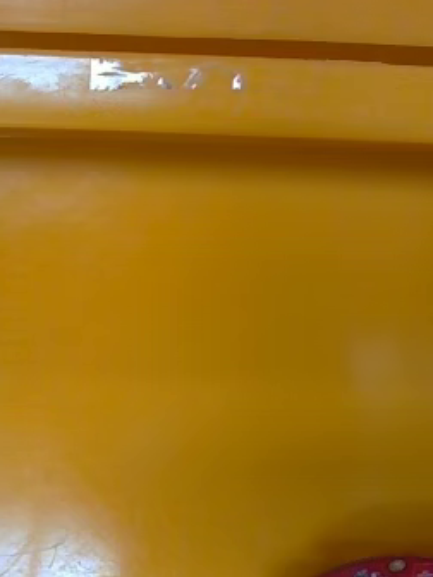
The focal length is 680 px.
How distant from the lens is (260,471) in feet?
0.79

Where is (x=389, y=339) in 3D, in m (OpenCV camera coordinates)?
(0.058, 0.018, 0.231)

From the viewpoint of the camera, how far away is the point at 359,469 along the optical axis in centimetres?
24.3

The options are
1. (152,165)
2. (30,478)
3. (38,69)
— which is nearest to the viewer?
(38,69)

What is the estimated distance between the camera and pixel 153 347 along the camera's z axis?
22.5 centimetres

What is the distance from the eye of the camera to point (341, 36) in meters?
0.14

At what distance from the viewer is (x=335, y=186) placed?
0.22 m

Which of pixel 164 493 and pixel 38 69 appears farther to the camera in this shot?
pixel 164 493

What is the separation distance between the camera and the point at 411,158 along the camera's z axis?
217mm

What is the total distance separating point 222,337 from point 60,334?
0.176 feet

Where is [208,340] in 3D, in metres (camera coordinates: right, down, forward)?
(-0.003, 0.018, 0.226)

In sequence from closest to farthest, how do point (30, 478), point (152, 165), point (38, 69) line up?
point (38, 69) → point (152, 165) → point (30, 478)

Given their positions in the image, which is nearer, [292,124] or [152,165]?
[292,124]

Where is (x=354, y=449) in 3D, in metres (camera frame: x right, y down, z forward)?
(0.050, 0.058, 0.241)

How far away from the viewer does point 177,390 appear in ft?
0.75

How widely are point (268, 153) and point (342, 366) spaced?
0.247ft

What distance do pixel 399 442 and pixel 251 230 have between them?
0.09m

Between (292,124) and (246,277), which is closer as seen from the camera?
(292,124)

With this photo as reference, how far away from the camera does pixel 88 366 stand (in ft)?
0.74

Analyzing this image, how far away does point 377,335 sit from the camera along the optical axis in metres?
0.23

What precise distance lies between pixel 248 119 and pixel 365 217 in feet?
0.28

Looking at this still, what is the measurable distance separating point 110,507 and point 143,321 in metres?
0.07

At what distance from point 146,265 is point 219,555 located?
11.5 cm
